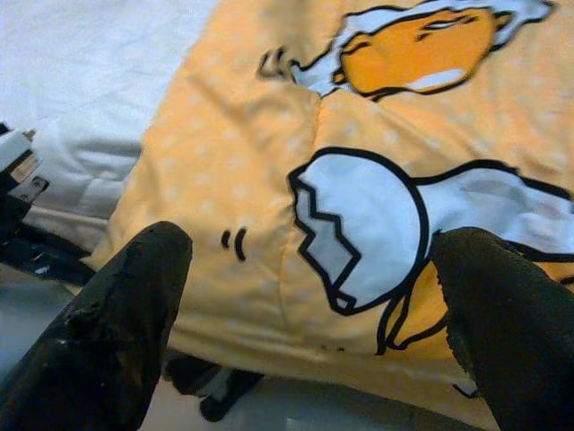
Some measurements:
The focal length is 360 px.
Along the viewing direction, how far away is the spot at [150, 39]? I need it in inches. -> Roughly 17.6 inches.
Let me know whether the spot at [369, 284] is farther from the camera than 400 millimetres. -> No
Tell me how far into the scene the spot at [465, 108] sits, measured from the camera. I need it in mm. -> The depth is 276 millimetres.
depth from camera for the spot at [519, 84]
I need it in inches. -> 11.0 inches from the camera.
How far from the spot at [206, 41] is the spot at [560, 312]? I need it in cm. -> Around 34.7 centimetres, point to point.
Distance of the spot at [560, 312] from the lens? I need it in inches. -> I'd say 2.5 inches.
